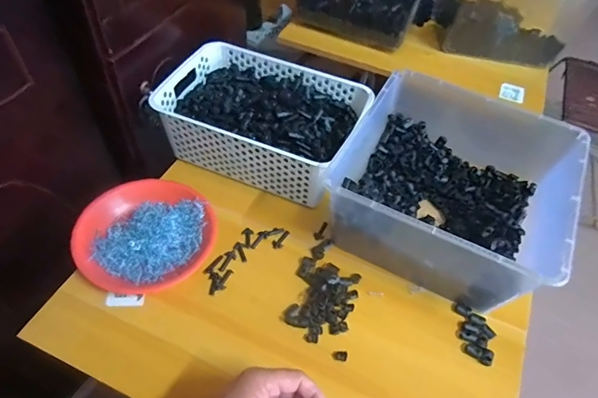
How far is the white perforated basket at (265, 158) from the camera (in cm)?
68.3
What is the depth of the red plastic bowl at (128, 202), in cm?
59.7
